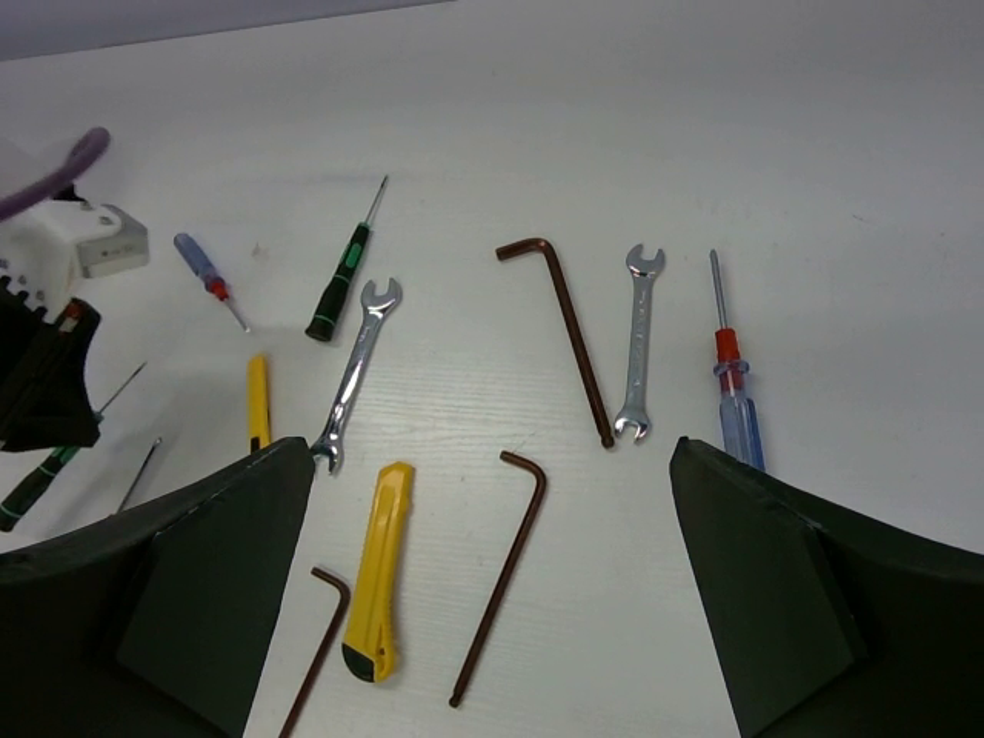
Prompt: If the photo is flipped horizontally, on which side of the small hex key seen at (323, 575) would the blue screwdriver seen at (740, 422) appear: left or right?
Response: left

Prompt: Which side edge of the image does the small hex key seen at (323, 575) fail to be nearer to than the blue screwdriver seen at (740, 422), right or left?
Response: right

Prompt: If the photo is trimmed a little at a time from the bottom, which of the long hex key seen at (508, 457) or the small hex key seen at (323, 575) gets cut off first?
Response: the small hex key

